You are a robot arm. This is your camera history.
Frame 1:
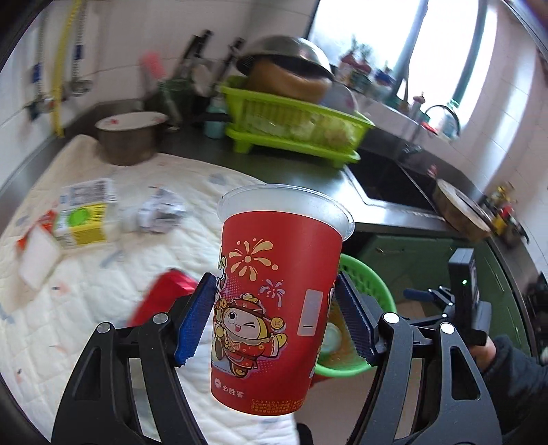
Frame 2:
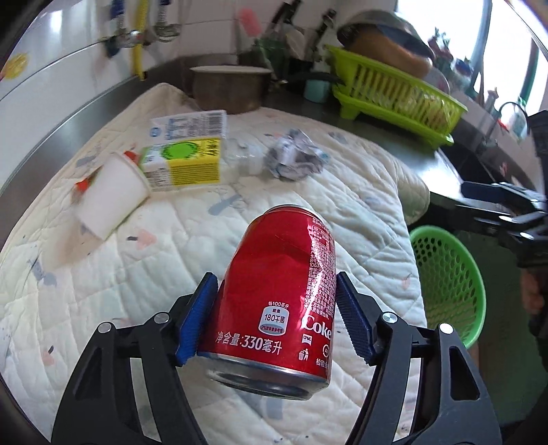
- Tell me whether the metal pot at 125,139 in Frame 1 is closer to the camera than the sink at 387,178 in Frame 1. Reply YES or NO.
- YES
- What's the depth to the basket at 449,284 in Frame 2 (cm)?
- Roughly 36.5 cm.
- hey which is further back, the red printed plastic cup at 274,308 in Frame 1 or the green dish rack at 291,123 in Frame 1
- The green dish rack, by depth.
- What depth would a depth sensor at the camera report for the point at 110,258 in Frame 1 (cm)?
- 23.7 cm.
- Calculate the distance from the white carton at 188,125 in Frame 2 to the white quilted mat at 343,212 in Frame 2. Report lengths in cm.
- Somewhere around 22.8 cm.
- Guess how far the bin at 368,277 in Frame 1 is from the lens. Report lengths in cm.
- Estimated at 44.1 cm.
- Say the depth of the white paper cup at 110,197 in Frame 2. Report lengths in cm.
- Its depth is about 16.8 cm.
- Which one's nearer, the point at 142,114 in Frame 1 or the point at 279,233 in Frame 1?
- It looks like the point at 279,233 in Frame 1 is nearer.
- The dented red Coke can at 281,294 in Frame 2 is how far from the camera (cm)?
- Estimated at 8.5 cm.
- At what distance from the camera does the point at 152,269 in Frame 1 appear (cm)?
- It's 25.0 cm away.
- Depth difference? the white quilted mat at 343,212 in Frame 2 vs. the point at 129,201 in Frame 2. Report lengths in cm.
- Around 5.6 cm deeper.
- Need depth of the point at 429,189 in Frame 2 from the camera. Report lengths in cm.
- About 33.8 cm from the camera.
